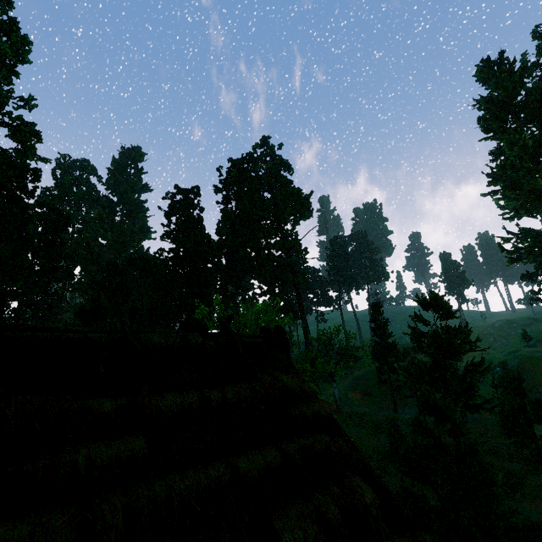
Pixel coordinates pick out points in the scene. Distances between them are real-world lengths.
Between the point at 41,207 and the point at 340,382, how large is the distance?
56767 millimetres

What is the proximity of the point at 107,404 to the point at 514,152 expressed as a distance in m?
75.3

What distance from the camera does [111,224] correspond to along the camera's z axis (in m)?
65.6

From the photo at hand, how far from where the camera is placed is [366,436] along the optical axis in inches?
1019

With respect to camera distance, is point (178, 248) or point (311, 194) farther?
point (311, 194)

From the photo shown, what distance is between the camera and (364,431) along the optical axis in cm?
2681

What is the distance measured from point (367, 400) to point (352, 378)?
551 centimetres

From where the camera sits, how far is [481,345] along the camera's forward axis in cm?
6825

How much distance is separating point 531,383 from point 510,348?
28030 mm

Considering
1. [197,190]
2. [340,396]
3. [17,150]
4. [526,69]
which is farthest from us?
[526,69]

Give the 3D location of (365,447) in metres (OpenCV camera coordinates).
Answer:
(8.51, 15.91, 24.42)

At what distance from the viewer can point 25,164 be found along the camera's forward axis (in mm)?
33844

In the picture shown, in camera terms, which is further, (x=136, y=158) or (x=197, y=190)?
(x=136, y=158)

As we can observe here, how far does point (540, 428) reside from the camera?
28.7 metres

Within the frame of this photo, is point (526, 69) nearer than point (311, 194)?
No

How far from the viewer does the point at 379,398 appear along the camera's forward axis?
4303 centimetres

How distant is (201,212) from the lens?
48.7 meters

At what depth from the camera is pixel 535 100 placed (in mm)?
54188

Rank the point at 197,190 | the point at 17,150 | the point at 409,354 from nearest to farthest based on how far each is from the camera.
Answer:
the point at 17,150
the point at 409,354
the point at 197,190

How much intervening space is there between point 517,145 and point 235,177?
55.8m

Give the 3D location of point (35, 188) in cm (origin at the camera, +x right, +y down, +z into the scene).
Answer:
(-2714, -950, 3119)

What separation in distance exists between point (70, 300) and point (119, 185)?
104 ft

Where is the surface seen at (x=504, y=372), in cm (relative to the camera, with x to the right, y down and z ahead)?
(3333, 1446, 3872)
